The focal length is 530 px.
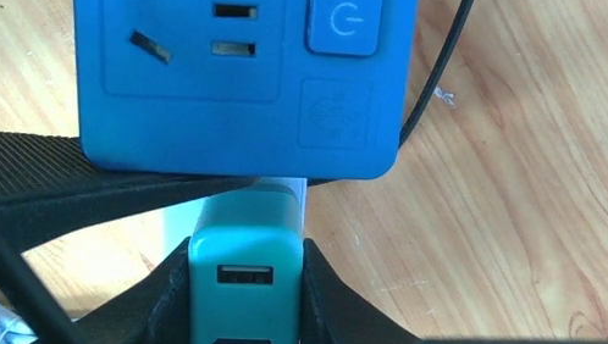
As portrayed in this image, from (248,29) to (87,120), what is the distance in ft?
0.108

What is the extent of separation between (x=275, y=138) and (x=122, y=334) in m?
0.042

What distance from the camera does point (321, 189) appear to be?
0.700 ft

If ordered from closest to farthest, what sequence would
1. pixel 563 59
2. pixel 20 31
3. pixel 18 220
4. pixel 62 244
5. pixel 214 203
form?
pixel 18 220 → pixel 214 203 → pixel 563 59 → pixel 20 31 → pixel 62 244

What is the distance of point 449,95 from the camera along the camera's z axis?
19.0 centimetres

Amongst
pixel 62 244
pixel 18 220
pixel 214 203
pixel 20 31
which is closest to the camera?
pixel 18 220

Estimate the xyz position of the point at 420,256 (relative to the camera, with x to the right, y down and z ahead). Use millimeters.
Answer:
(46, 34, 213)

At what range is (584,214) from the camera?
0.635 ft

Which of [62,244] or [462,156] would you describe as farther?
[62,244]

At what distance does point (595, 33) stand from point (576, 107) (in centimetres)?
2.4

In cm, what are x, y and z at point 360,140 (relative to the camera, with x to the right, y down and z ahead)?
(1.0, -0.6, 9.7)

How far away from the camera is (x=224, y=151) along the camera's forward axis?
0.314 ft

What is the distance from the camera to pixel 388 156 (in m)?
0.099

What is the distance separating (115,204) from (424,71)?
0.130 metres

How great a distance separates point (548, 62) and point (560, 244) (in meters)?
0.067

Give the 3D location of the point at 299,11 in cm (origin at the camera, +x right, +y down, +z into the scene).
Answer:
(-0.1, -2.7, 9.0)

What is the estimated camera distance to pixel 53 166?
9.9 centimetres

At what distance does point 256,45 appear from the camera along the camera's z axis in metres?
0.091

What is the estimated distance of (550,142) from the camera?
0.618 feet

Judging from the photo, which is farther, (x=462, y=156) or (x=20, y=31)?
(x=20, y=31)

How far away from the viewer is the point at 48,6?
21.5 cm

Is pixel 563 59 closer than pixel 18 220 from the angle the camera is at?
No

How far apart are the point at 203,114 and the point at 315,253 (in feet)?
0.169
